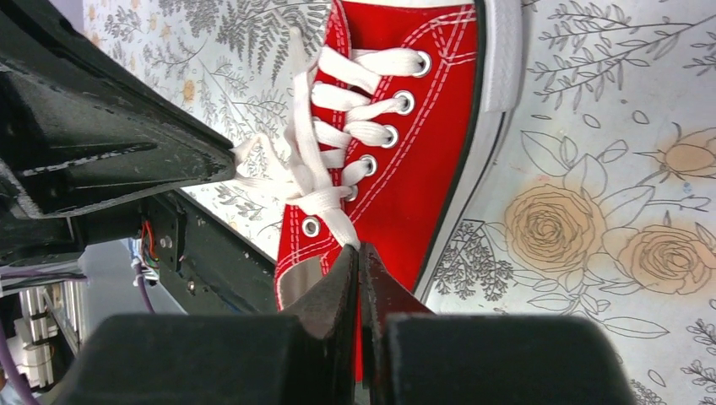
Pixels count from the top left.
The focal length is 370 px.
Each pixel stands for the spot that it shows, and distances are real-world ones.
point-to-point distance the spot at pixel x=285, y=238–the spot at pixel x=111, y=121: 88 mm.
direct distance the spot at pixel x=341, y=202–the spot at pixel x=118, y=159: 99 mm.
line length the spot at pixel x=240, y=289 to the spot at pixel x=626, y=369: 283 mm.
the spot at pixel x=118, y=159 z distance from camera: 157 mm.
